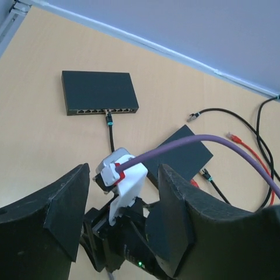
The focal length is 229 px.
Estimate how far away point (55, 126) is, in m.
0.455
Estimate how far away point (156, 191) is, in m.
0.468
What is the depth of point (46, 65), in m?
0.511
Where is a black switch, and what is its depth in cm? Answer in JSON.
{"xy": [99, 93], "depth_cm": 49.8}
